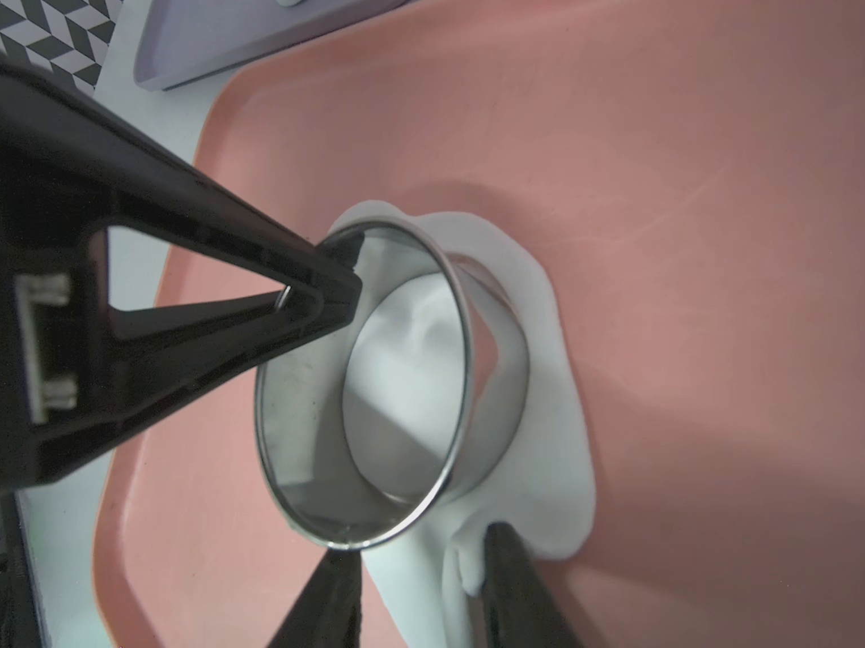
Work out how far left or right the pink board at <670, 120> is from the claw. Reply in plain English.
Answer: Approximately 6.0 cm to the right.
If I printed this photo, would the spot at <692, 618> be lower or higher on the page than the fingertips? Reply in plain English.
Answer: The spot at <692, 618> is lower in the photo.
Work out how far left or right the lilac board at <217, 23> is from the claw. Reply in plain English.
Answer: Approximately 11.7 cm to the left.
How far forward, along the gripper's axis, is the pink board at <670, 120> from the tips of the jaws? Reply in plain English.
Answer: Estimated 3.8 cm.
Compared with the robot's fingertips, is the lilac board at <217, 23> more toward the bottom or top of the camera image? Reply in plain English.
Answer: The lilac board at <217, 23> is closer to the top edge than the robot's fingertips.
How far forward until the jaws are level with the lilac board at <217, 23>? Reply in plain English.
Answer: About 23.4 cm, forward only.
